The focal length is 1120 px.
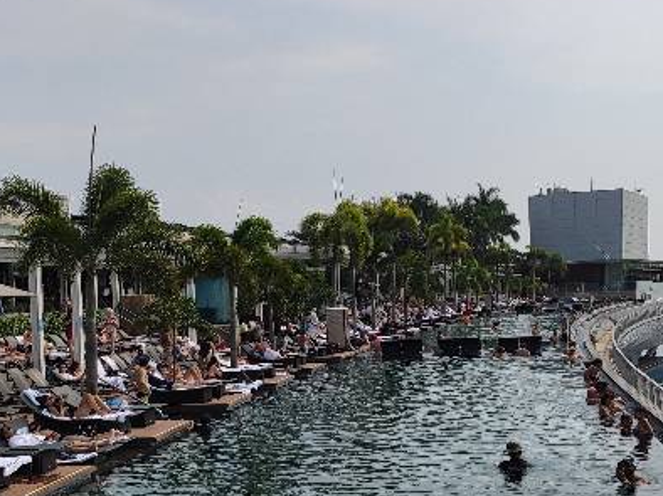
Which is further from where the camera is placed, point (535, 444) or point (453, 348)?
point (453, 348)

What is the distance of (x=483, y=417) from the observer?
1130 inches

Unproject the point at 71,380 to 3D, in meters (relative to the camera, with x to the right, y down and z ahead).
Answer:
(-6.79, 3.47, 28.92)

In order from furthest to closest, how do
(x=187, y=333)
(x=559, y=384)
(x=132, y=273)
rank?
1. (x=187, y=333)
2. (x=559, y=384)
3. (x=132, y=273)

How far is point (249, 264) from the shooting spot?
1799 inches

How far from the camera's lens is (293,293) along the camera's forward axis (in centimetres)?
5746

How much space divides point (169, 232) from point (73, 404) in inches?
265

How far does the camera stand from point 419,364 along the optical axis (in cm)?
4767

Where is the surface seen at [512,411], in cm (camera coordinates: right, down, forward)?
(493, 446, 3046)

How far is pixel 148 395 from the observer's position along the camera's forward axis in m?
27.4

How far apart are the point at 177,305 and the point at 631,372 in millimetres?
16119

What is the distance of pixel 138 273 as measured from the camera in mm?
30305

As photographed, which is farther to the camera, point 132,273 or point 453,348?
point 453,348

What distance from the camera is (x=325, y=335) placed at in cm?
5234

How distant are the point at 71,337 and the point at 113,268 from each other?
237 inches

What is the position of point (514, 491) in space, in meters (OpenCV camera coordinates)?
(3.01, 4.01, 18.25)

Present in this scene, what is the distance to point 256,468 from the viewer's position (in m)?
20.5

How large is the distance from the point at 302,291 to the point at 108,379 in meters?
29.7

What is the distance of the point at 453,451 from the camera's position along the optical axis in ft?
74.1

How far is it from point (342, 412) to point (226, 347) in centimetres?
1853

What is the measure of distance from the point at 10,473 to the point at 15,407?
9083 millimetres

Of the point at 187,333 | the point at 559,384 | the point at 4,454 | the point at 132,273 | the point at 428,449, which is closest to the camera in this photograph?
the point at 4,454

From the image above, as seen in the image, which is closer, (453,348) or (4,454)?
(4,454)
